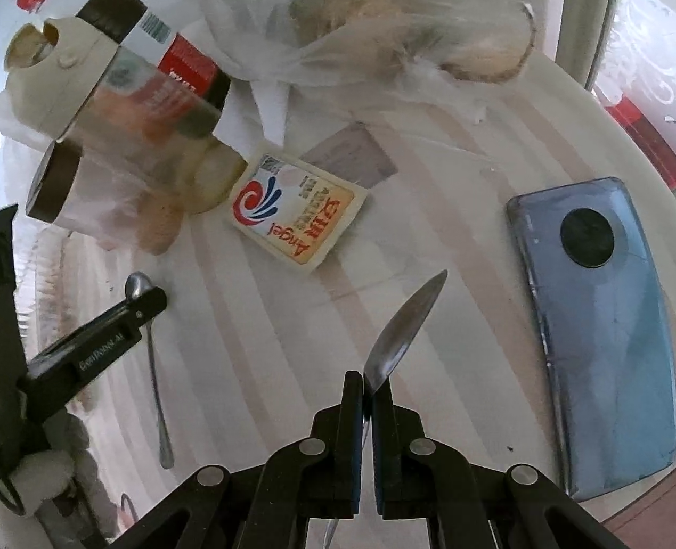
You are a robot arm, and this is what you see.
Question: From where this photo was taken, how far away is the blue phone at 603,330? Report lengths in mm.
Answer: 109 millimeters

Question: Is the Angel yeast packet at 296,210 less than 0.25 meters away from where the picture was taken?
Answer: yes

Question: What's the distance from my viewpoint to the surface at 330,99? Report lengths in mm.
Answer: 192 millimeters

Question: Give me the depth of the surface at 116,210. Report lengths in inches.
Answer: 7.1 inches

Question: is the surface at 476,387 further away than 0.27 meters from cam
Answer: no

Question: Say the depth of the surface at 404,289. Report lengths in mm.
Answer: 157 millimeters

